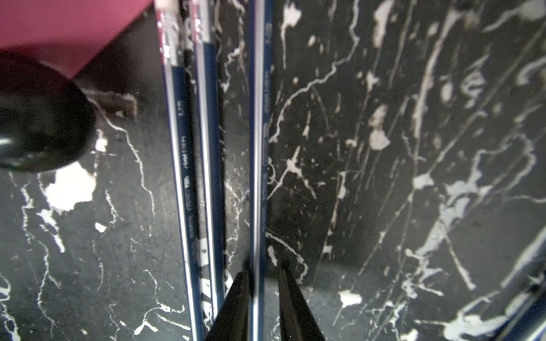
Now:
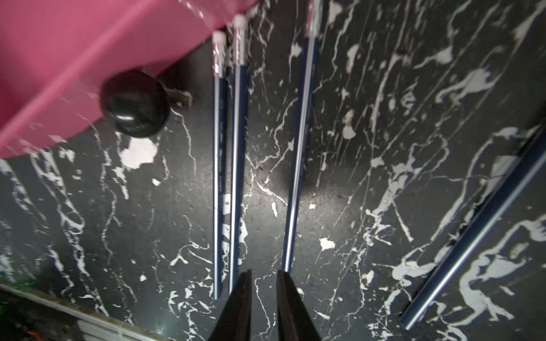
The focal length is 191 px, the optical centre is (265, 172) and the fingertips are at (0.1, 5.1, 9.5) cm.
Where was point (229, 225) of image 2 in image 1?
[209, 280]
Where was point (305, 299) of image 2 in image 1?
out of view
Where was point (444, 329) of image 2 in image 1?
out of view
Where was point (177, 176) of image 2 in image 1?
[130, 218]
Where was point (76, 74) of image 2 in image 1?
out of view
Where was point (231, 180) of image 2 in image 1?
[206, 218]
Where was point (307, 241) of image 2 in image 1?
[321, 297]
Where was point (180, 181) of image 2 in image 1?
[134, 224]
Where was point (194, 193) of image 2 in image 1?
[156, 240]
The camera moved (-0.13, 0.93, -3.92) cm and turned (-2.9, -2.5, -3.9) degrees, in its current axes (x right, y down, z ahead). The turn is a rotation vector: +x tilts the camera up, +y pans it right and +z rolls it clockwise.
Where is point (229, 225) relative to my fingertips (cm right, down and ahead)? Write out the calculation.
In image 1: (209, 280)
Lens distortion: small
Corrected for the turn = (209, 280) rotated by (2.9, 2.5, 3.9) degrees = (213, 263)
Parallax in y = 263 − 225 = 38 px
Pixels from centre = 263 − 172 = 91 px
Depth = (focal length × move down − pixels from centre × move ahead) ÷ parallax = (191 × 0.93 − 91 × (-3.92)) ÷ 38 = (177.63 − (-356.72)) ÷ 38 = 534.35 ÷ 38 = 14.1 cm
Right of the camera ≈ -2.6 cm
Down from the camera ≈ 3.6 cm
Offset = (right, down, depth) − fingertips = (-2.6, 3.6, 14.1) − (0.1, 5.1, 9.5) = (-2.7, -1.5, 4.6) cm
Between the fingers? no
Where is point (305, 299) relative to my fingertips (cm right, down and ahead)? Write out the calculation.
In image 1: out of view, so can't triangulate
Depth by eye ≈ 15.9 cm
Right of the camera ≈ 3.4 cm
Down from the camera ≈ 9.9 cm
Offset = (right, down, depth) − fingertips = (3.4, 9.9, 15.9) − (0.1, 5.1, 9.5) = (3.3, 4.8, 6.4) cm
Between the fingers? no
